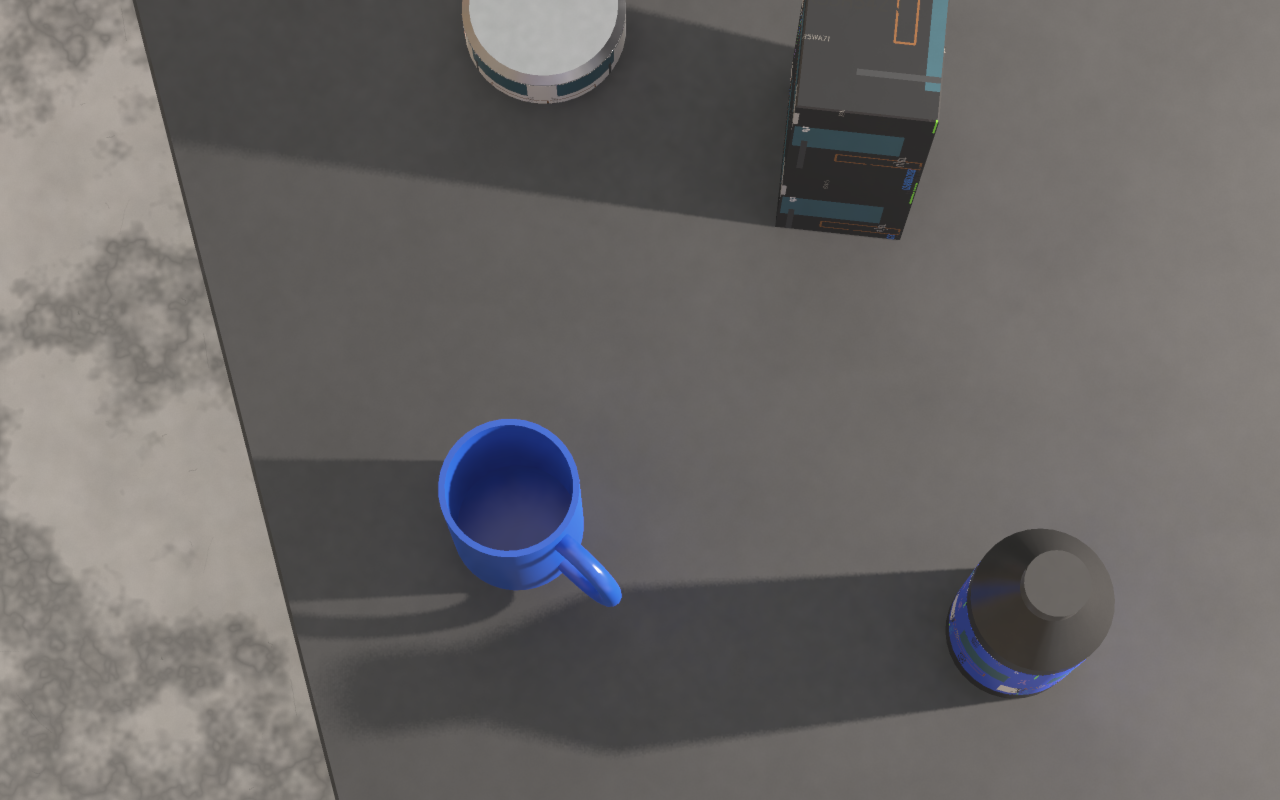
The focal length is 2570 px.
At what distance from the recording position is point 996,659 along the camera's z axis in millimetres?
1193

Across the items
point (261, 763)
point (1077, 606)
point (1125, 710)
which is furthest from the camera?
point (261, 763)

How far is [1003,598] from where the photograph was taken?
1.169m

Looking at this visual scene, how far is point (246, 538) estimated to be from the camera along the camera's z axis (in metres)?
2.002

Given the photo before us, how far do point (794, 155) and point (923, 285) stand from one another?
0.455ft

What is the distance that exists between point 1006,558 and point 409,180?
38.0 cm

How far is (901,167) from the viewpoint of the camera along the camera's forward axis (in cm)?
122.3

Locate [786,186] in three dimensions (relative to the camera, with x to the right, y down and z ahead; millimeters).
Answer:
(72, -105, 1269)

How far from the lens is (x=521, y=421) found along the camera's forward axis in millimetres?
1214

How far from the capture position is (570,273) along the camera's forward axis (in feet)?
4.359

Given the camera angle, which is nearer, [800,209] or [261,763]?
[800,209]

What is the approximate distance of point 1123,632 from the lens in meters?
1.284

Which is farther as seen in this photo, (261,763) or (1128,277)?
(261,763)

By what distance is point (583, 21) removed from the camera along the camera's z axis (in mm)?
1324

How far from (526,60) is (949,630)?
0.361 meters

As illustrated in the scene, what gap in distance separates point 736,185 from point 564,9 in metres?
0.127

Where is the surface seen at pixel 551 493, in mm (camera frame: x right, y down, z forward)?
(-45, 47, 1297)

